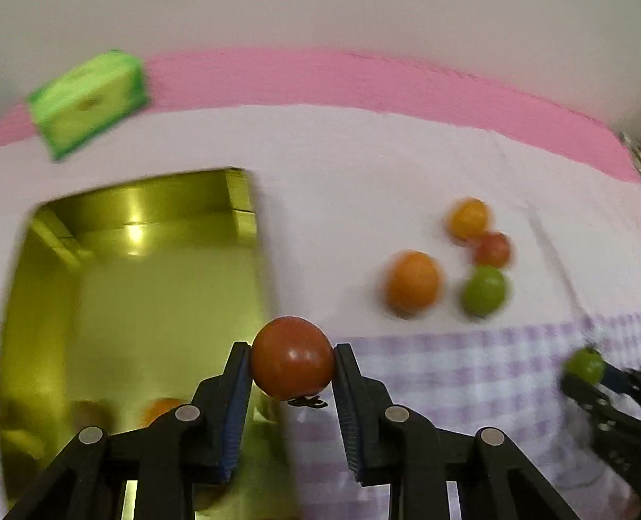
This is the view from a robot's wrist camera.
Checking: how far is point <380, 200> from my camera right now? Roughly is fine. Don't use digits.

two hundred sixty-four millimetres

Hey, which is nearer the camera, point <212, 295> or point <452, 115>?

point <212, 295>

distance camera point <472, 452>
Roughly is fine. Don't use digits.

sixty-six millimetres

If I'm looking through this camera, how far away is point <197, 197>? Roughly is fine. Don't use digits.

two hundred fourteen millimetres

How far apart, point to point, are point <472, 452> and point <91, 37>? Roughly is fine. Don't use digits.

five hundred sixty-nine millimetres

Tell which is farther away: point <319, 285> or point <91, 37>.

point <91, 37>

